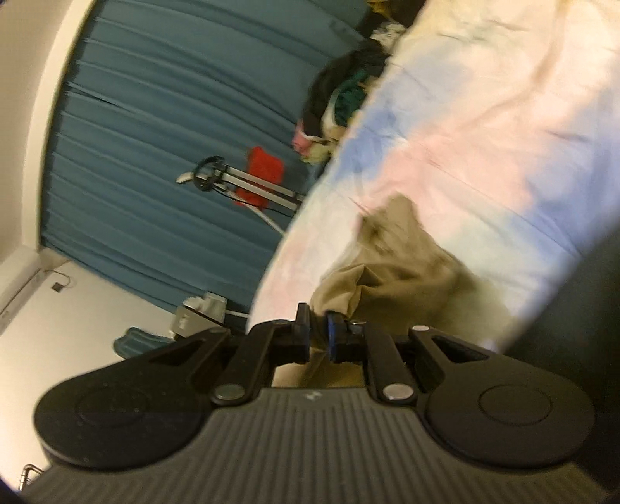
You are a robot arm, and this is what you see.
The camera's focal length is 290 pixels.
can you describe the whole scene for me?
it's a tilted view of a room, with a black gripper reaching over a bed-like surface covered in pastel pink, white and blue fabric. a crumpled beige cloth is at the gripper's tips, and a heap of clothes sits at the far end. a long blue-grey curtain hangs in the background next to a pale wall.

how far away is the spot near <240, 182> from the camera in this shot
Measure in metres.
1.28 meters

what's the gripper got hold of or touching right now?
a crumpled beige cloth

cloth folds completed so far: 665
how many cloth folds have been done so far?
665 folds have been completed so far.

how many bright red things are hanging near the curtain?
there's one bright red thing hanging there.

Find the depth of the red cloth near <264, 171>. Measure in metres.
1.44 meters

